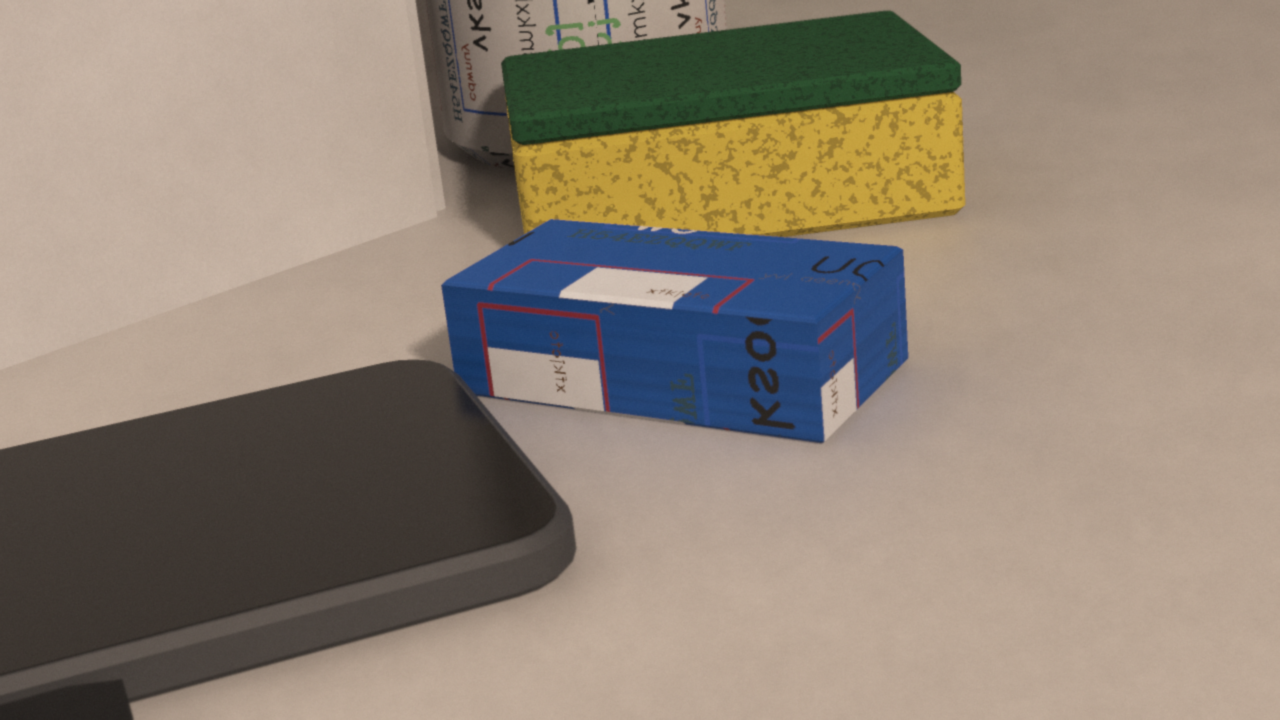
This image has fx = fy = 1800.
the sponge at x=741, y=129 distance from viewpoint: 0.35 m
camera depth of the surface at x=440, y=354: 0.32 m
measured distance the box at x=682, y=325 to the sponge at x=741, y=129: 0.09 m
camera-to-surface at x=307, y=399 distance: 0.29 m
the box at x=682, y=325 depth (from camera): 0.28 m
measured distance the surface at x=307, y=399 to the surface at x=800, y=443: 0.08 m
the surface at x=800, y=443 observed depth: 0.27 m
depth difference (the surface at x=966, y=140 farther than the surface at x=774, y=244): 0.12 m
